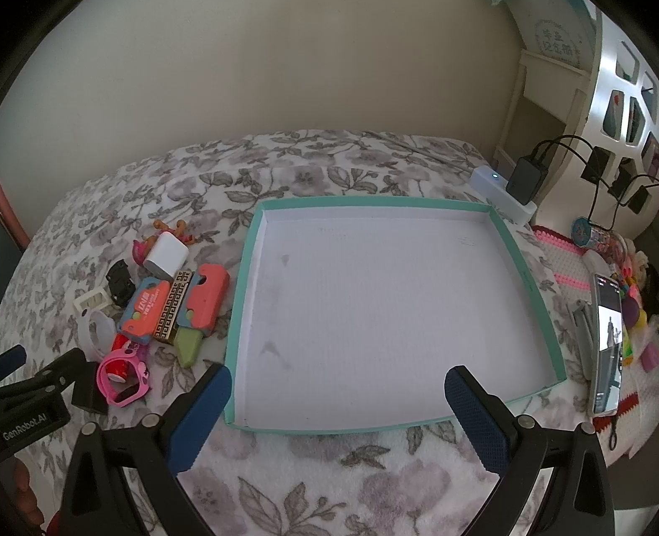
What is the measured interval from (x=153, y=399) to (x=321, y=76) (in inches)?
22.42

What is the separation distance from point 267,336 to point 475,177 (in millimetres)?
362

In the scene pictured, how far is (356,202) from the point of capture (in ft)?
0.916

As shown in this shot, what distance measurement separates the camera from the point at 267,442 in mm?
155

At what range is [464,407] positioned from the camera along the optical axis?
0.248ft

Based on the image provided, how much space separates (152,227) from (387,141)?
0.423m

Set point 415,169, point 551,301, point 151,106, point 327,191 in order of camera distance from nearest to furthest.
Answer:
point 551,301 < point 327,191 < point 415,169 < point 151,106

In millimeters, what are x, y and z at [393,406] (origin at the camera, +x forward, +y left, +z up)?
(169, -48, -103)

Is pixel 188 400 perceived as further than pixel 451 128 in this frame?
No

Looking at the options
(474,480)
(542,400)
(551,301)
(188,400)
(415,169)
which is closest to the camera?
(188,400)

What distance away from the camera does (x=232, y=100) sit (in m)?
0.438

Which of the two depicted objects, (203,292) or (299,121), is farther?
(299,121)

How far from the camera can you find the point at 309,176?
13.58 inches

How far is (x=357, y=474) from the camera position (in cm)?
13.8

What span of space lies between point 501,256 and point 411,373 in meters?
0.185

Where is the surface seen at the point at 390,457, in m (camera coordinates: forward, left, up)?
(0.145, -0.043, -0.135)

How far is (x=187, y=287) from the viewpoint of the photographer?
0.229 m

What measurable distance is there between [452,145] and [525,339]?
0.409 m

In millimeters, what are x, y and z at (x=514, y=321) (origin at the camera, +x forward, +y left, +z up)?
(205, -184, -50)

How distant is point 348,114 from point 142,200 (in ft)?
1.410

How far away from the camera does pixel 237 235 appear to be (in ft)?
0.940

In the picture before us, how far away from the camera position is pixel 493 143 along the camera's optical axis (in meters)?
0.470

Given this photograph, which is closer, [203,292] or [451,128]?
[203,292]
